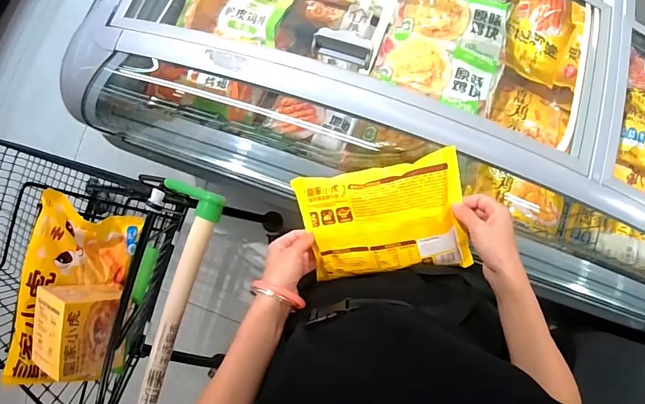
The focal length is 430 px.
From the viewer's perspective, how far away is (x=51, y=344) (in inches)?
20.69

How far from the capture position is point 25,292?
55.6 centimetres

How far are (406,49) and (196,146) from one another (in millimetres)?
443

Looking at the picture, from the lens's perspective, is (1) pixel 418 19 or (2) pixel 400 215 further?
(1) pixel 418 19

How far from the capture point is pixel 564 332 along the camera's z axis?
3.134ft

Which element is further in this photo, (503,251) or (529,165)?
(529,165)

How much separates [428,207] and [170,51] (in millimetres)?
425

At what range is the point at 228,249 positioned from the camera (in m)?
1.44

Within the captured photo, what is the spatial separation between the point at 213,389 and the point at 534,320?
0.36m

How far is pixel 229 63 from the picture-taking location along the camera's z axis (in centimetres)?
56.1

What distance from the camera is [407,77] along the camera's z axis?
2.526 ft

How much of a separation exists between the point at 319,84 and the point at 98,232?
0.45 m

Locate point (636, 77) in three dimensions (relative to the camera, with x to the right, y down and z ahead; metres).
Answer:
(0.837, -0.353, 0.889)

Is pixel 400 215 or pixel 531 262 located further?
pixel 531 262

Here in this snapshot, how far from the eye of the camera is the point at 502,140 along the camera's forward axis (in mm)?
542

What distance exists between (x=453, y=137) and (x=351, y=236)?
7.36 inches

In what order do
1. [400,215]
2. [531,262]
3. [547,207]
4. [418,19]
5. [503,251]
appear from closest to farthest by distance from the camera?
[503,251] → [400,215] → [531,262] → [418,19] → [547,207]

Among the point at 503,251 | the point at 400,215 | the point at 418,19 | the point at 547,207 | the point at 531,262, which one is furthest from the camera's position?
the point at 547,207

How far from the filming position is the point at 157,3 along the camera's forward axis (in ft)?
2.67

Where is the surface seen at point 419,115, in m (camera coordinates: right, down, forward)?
(0.127, -0.116, 0.551)

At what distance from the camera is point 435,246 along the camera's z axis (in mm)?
523

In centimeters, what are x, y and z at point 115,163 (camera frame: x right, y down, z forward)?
(-75.5, -14.7, 142.8)

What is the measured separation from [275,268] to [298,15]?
629 mm
